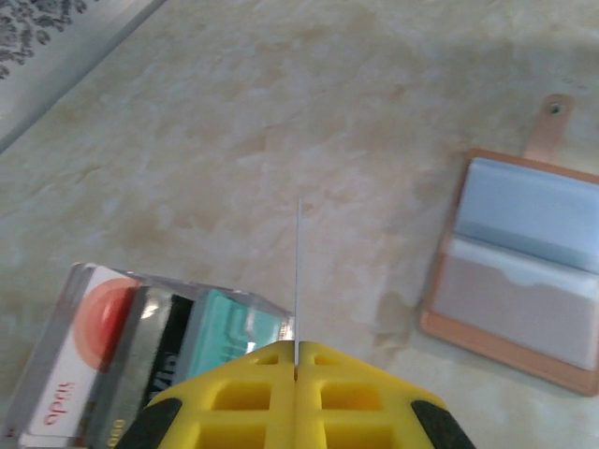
Q1. From where this photo was taken, how far away is the spot at (x=29, y=53)?
A) 0.107 m B) 0.772 m C) 0.207 m D) 0.399 m
A1. D) 0.399 m

Q2. Q: distance between the spot at (x=448, y=379) and the spot at (x=521, y=253)?
A) 0.099 m B) 0.218 m C) 0.477 m D) 0.045 m
A2. A) 0.099 m

Q3. Could you estimate how far the spot at (x=504, y=380) is from the camera?
A) 1.311 m B) 0.401 m C) 0.725 m D) 0.222 m
A3. D) 0.222 m

Q4. If I drew a straight line from the spot at (x=421, y=302) to the spot at (x=29, y=53), how long would it be?
A) 0.472 m B) 0.896 m
A4. A) 0.472 m

Q5. Say the depth of the spot at (x=521, y=253).
A) 0.249 m B) 0.417 m C) 0.088 m D) 0.148 m
A5. A) 0.249 m

Q6. Can you tell how far the spot at (x=448, y=379) is from the camera?
A) 0.392 m B) 0.131 m C) 0.226 m
A6. C) 0.226 m

Q7. Distance between the spot at (x=504, y=380) and the spot at (x=560, y=220) please
A) 0.119 m B) 0.079 m
A7. A) 0.119 m

Q8. When you look at this photo, can you tell me which of the two, the spot at (x=310, y=148) or the spot at (x=560, y=220), is positioned farther away from the camera that took it?
A) the spot at (x=310, y=148) B) the spot at (x=560, y=220)
A8. A) the spot at (x=310, y=148)

